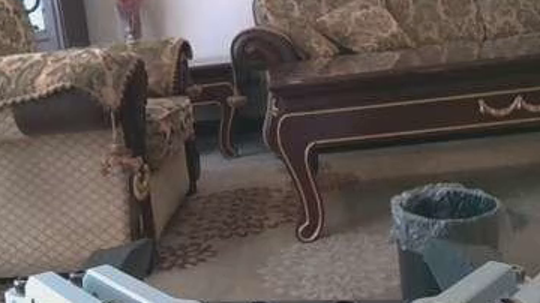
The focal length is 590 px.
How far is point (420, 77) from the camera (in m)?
1.718
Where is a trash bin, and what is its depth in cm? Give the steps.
Position in the image: (447, 225)
Edge pixels: (398, 245), (503, 228)
Size in the image = sqrt((503 - 398)**2 + (245 - 228)**2) = 106 px
Actual size ~ 21.3 cm
Depth = focal length * actual size / size in the image = 590 * 21.3 / 106 = 118.6 cm
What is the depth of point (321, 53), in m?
3.028
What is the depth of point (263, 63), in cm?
290.7
